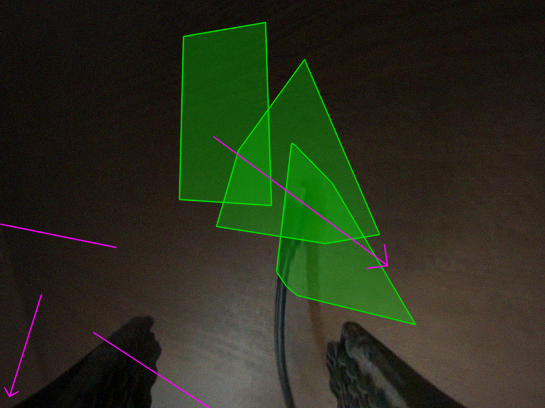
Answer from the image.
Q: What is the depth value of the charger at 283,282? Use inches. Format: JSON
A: {"answer_in": 6.7}
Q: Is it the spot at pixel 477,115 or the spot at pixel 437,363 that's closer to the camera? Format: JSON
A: {"answer": "spot at pixel 477,115"}
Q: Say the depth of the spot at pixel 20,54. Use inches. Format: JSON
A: {"answer_in": 14.8}
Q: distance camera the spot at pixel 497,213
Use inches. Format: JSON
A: {"answer_in": 4.3}
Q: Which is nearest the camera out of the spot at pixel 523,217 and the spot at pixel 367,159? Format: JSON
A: {"answer": "spot at pixel 523,217"}
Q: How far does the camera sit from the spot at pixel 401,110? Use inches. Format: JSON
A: {"answer_in": 4.8}
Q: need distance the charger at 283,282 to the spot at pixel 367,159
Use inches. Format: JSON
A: {"answer_in": 2.8}
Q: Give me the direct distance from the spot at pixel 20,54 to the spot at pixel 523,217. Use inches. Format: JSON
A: {"answer_in": 18.4}
